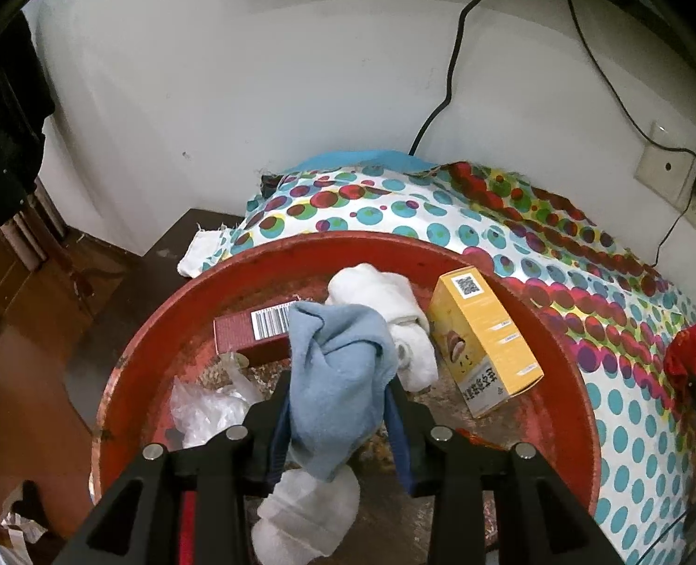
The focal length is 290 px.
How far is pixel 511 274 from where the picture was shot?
24.3 cm

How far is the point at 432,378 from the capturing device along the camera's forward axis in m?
0.16

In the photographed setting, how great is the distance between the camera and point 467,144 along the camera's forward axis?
29.4 cm

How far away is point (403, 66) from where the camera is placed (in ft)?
0.83

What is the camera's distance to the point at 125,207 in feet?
2.53

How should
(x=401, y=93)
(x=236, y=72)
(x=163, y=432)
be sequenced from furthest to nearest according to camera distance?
(x=236, y=72) → (x=401, y=93) → (x=163, y=432)

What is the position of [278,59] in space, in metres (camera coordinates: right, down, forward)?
(-0.089, -0.301, 0.289)

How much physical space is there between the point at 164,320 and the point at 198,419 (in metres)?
0.08

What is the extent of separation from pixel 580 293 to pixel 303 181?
33.1 centimetres

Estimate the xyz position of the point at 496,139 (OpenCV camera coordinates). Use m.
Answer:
(0.174, -0.170, 0.273)

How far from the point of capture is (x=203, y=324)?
0.665 ft

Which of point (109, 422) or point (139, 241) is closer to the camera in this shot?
point (109, 422)

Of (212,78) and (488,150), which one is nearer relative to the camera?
(488,150)

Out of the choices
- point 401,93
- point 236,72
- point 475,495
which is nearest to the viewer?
point 475,495

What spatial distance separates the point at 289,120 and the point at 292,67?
8.4 cm

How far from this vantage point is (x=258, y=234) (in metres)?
0.26

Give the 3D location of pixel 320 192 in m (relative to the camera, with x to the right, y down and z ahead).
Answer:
(-0.028, -0.094, 0.287)

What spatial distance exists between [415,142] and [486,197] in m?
0.11

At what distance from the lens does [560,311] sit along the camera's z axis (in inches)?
8.47

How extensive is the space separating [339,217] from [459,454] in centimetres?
22.7

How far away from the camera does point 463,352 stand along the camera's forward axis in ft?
0.53

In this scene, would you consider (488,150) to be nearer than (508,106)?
No

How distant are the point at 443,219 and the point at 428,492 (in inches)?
9.65
